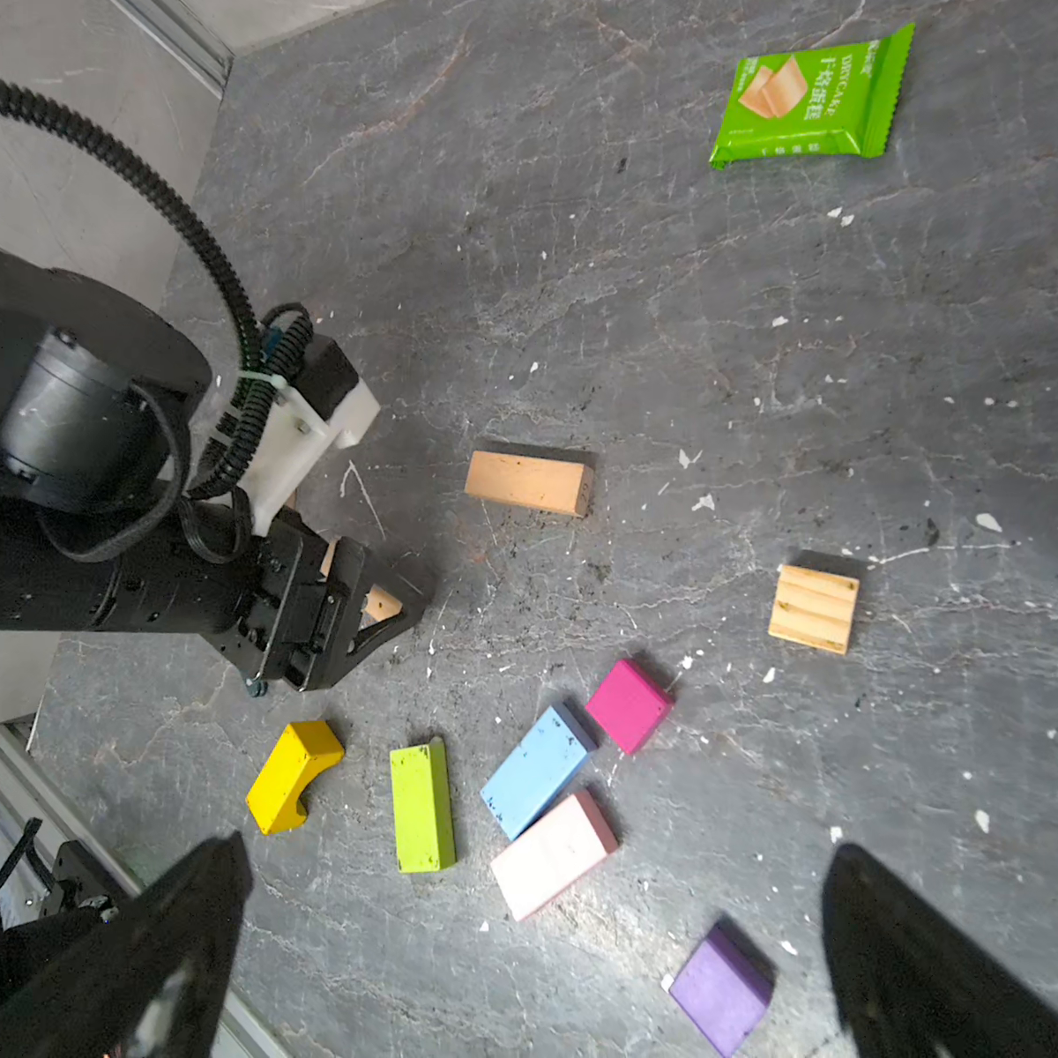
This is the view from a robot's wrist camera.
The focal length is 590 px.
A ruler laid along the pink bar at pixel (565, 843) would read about 6.3 centimeters.
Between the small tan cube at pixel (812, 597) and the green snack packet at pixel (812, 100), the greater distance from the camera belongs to the green snack packet.
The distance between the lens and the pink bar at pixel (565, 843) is 27.8 centimeters.
